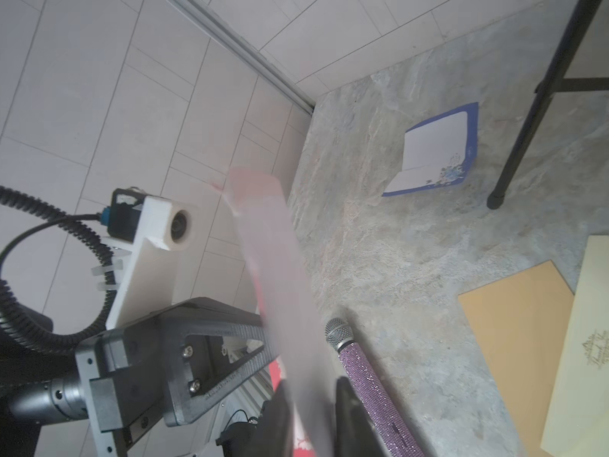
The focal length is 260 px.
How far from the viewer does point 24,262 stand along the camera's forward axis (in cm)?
50.2

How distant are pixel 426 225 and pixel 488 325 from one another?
16.4 centimetres

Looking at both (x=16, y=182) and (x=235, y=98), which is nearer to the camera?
(x=16, y=182)

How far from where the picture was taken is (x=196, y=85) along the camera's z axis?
637 millimetres

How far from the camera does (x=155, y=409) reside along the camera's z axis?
6.79 inches

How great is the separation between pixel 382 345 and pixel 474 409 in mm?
143

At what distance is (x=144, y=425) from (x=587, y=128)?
529 millimetres

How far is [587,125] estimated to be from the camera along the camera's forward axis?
0.31 m

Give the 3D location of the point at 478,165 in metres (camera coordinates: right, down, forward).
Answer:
(0.270, -0.090, 0.393)

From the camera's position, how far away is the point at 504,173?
305mm

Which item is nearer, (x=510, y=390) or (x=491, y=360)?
(x=510, y=390)

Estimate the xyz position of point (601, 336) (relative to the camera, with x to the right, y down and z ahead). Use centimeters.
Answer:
(31.0, 10.4, 25.1)

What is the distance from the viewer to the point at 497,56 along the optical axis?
1.363ft

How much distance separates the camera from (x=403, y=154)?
19.44 inches

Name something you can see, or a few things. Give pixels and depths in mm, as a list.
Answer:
- gold ornamental emblem (597, 350): 250 mm
- cream envelope (608, 300): 255 mm

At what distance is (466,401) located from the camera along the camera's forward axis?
31.6cm

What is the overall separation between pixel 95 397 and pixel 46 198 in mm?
536

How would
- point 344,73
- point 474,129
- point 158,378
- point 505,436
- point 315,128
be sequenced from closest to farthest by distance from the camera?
point 158,378
point 505,436
point 474,129
point 344,73
point 315,128
